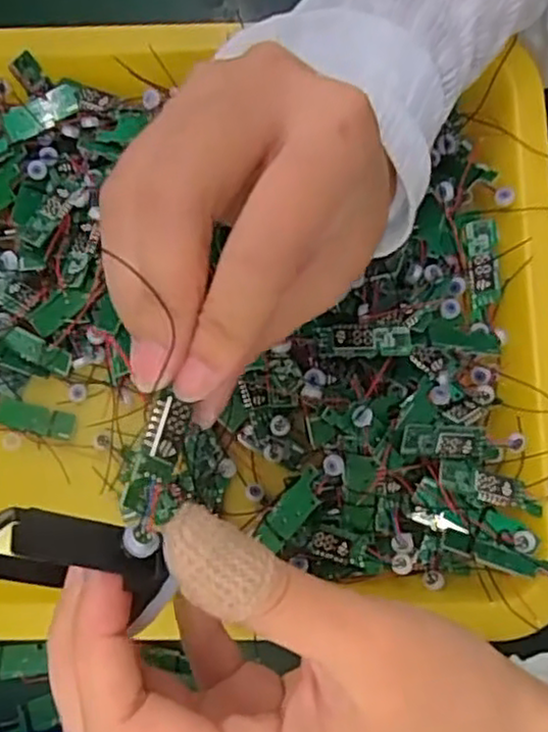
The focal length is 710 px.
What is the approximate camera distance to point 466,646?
0.175 metres

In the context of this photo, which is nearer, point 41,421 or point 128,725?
point 128,725

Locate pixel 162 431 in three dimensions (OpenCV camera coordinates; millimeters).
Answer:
(-27, 16, 169)

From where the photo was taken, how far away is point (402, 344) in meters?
0.277

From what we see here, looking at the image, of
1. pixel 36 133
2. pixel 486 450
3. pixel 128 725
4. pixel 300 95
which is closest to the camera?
pixel 128 725

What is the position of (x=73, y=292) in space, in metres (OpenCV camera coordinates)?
(-0.085, -0.030, 0.300)

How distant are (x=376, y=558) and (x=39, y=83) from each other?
254 mm

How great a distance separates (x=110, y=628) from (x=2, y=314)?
196 millimetres

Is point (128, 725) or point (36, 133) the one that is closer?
point (128, 725)

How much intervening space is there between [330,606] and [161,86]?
0.257 m

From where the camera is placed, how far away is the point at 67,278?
0.300 metres

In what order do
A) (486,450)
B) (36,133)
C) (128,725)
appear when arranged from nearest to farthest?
1. (128,725)
2. (486,450)
3. (36,133)

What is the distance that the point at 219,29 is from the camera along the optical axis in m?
0.322

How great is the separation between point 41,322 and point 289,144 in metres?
0.179

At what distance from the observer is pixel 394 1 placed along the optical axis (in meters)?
0.249

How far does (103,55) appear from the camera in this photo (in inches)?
12.77

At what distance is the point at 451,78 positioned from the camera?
0.859 feet

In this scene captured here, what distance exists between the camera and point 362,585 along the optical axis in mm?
284

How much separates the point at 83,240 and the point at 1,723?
20.4 cm

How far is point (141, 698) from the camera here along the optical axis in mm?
148

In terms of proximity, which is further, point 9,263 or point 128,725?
point 9,263

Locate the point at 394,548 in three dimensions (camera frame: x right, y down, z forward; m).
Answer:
(0.047, 0.073, 0.281)

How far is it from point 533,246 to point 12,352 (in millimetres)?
226
